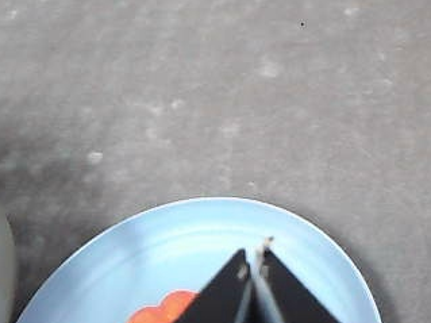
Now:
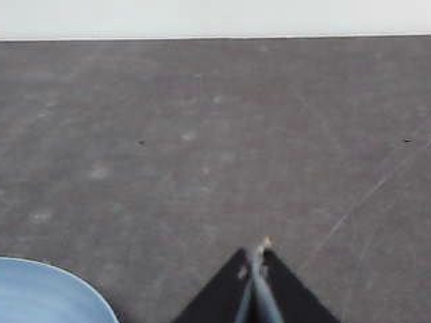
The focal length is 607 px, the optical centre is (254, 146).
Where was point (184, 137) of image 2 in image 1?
[346, 11]
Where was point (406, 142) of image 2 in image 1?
out of view
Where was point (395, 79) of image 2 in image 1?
out of view
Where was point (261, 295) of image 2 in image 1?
on the gripper
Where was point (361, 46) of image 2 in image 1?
out of view
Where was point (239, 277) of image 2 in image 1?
on the gripper
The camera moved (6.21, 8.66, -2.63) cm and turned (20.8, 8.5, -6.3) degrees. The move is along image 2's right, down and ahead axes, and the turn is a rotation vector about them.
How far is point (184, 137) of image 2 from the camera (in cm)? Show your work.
Match in image 1: (346, 11)
Lens distortion: small
Without the rotation = (346, 11) rotated by (-20.8, -8.5, 6.3) degrees = (256, 240)
Disparity in y = 240 - 137 = 103 px
Pixels from centre = 240 - 146 = 94 px
Depth = (focal length * move down - pixels from centre * move ahead) / disparity = (607 * 8.66 - 94 * (-2.63)) / 103 = (5256.62 - (-247.22)) / 103 = 5503.84 / 103 = 53.4 cm
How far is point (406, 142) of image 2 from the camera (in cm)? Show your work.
Match in image 1: out of view, so can't triangulate
Estimated depth ≈ 50.4 cm
